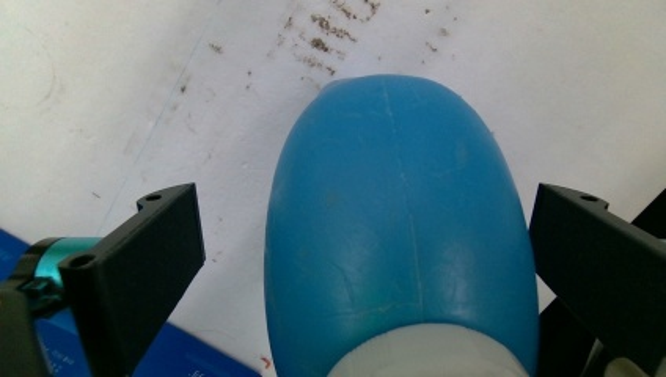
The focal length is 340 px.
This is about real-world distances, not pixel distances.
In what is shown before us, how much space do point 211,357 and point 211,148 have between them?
15.4 centimetres

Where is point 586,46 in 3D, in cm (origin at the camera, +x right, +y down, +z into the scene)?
(15.5, -8.6, 20.4)

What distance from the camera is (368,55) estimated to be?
20.3 centimetres

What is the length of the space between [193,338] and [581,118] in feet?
1.014

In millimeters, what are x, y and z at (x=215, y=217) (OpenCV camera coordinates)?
(-78, 20, 230)

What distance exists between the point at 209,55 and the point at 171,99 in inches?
1.42

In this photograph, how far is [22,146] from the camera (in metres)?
0.215

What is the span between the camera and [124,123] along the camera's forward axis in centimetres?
21.2

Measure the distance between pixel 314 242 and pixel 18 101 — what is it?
24.4 cm

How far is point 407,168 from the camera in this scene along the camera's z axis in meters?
0.072

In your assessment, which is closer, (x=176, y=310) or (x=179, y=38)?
(x=179, y=38)

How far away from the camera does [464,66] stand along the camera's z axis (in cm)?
20.6

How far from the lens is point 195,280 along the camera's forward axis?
0.242m

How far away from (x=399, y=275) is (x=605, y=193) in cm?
24.1

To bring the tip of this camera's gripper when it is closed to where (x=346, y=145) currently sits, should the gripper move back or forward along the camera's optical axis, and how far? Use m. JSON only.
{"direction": "back", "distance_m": 0.037}

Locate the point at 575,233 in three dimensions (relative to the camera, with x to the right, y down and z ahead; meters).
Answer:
(0.060, 0.011, 0.083)

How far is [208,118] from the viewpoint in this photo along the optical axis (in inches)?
8.34

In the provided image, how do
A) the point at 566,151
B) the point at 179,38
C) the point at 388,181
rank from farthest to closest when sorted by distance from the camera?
the point at 566,151
the point at 179,38
the point at 388,181

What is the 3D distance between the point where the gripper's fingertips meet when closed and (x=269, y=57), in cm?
13.3

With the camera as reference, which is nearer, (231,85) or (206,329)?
(231,85)

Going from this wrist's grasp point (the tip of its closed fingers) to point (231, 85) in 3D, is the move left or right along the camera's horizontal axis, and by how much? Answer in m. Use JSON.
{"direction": "left", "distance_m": 0.071}

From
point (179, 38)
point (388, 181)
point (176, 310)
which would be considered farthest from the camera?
point (176, 310)

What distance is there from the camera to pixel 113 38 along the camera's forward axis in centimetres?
19.9

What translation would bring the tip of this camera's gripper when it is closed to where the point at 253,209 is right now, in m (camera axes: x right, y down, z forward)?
(-0.063, 0.008, 0.116)

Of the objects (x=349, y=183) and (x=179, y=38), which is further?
(x=179, y=38)

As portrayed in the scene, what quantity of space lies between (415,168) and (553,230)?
4.8cm

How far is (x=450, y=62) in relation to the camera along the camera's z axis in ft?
0.674
